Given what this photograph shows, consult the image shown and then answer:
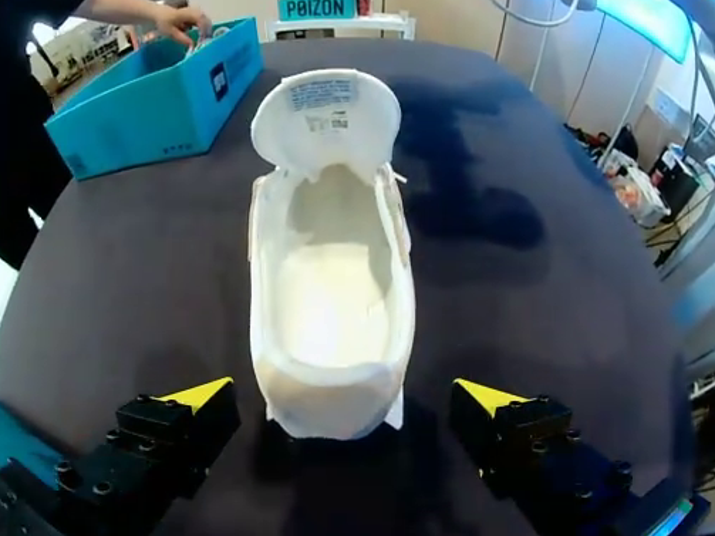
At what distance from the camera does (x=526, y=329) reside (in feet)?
0.757

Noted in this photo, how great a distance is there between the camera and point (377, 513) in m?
0.153

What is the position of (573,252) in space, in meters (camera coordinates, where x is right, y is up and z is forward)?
(0.248, 0.018, 0.280)

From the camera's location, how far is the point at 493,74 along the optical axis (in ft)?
1.935

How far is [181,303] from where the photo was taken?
0.235 meters

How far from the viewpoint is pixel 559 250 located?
280 millimetres

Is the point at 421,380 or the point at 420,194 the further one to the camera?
the point at 420,194

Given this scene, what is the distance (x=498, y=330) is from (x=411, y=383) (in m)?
0.088

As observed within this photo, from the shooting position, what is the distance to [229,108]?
0.413 meters

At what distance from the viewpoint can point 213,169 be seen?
33.8 centimetres

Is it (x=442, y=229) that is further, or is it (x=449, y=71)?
(x=449, y=71)

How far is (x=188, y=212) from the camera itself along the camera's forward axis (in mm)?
297

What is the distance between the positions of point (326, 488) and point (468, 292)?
0.636ft

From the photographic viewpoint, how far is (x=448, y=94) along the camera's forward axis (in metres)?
0.479

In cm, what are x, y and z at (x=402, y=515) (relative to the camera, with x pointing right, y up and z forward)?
(3.3, -16.8, 15.2)

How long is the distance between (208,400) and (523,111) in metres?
0.648

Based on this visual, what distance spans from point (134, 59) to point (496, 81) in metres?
0.845

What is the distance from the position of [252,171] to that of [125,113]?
0.700 feet

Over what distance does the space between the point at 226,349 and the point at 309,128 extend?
0.568 ft

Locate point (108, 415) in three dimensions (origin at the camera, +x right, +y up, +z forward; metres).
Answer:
(-0.215, -0.129, 0.170)

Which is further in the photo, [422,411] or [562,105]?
[562,105]

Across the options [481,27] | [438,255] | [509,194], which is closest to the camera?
[438,255]

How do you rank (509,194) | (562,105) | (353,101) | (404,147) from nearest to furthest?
(353,101) → (509,194) → (404,147) → (562,105)
